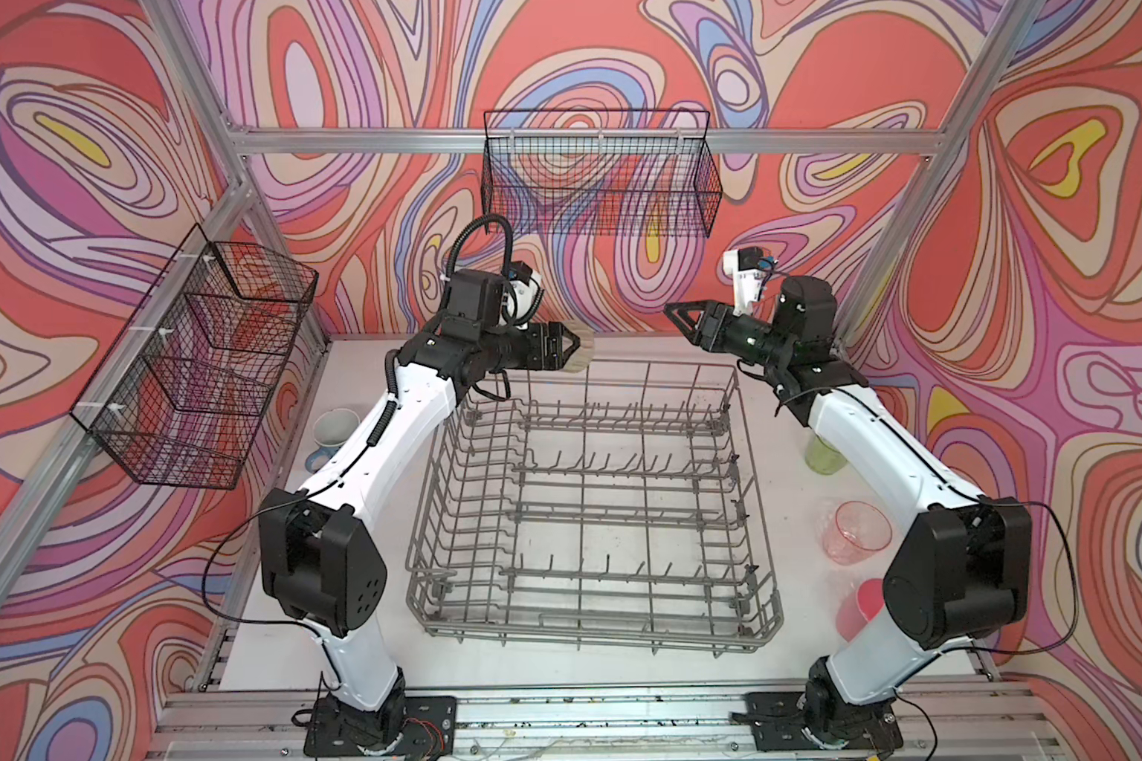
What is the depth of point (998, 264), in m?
0.833
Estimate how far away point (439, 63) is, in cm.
86.3
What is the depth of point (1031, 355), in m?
0.769
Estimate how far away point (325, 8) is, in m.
0.801
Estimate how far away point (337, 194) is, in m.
1.014
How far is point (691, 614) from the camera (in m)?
0.837
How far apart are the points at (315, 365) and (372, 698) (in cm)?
81.1
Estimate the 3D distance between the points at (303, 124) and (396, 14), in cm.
24.2
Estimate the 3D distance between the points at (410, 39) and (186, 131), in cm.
37.3
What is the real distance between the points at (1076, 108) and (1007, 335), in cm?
30.5
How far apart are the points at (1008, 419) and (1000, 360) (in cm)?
9.0
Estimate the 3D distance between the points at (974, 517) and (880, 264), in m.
0.801
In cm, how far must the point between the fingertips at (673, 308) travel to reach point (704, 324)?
9.1
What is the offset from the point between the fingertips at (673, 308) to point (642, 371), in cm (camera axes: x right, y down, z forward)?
-2.1, 8.9, 16.8
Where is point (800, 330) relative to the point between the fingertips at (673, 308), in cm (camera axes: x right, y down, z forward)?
11.6, 5.0, -16.9
